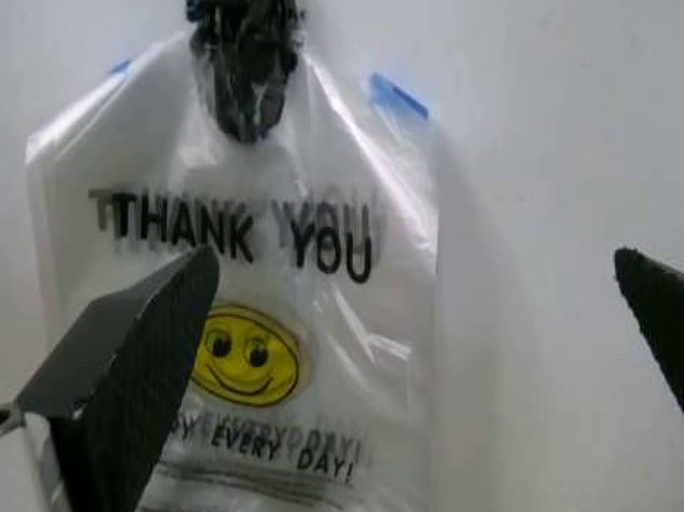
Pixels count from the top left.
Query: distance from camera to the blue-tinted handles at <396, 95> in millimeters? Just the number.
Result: 391
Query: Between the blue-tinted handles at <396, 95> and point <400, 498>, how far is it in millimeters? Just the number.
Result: 245
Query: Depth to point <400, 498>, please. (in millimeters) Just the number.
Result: 379
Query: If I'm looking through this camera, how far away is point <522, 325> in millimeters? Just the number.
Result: 420
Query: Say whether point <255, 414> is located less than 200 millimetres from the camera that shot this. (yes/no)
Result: No
